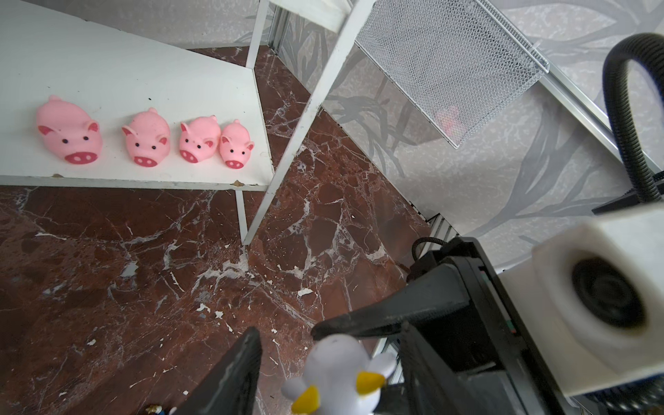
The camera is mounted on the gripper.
Would point 94,280 be farther from the viewpoint than the white-gold figurine near 342,374?

yes

what is the distance from camera to point 370,179 minus the distance to point 430,309
(in inches)

20.5 inches

What's the distance to point 341,39 from the camera position? (in inches)

5.9 inches

